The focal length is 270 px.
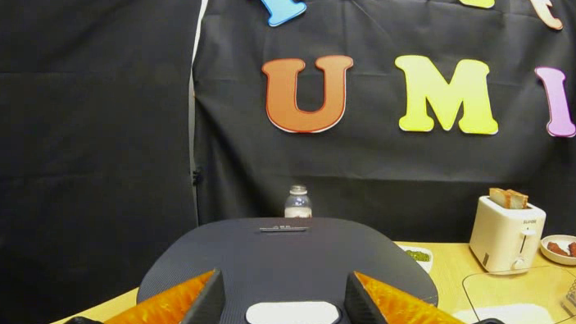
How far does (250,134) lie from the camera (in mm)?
837

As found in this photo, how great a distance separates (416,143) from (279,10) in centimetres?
71.6

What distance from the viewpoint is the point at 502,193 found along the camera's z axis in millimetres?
406

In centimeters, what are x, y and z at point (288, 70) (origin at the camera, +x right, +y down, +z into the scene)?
(-0.2, -34.0, 81.4)

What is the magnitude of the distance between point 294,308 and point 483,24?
1030 mm

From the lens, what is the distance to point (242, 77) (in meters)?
0.852

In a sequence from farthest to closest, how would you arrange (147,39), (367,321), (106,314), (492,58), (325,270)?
1. (147,39)
2. (492,58)
3. (106,314)
4. (325,270)
5. (367,321)

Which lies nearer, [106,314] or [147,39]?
[106,314]

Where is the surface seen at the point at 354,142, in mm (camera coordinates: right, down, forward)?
(195, -66, 750)

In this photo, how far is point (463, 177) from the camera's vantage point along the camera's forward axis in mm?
645

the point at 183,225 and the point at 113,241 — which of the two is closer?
the point at 113,241

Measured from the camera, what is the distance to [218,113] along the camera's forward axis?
2.839 ft

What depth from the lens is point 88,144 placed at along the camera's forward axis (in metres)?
0.609

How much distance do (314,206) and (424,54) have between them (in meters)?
0.646

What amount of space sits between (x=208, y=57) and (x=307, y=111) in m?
0.454

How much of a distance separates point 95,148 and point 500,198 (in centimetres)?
104.6

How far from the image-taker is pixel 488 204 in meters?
0.432

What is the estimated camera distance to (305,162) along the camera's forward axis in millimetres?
788

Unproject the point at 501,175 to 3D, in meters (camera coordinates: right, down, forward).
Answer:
(0.645, 0.041, 0.596)

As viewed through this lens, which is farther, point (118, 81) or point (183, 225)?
point (183, 225)

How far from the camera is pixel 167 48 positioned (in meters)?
0.779

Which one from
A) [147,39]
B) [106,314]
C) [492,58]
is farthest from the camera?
[147,39]

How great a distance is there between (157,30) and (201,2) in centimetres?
27.6
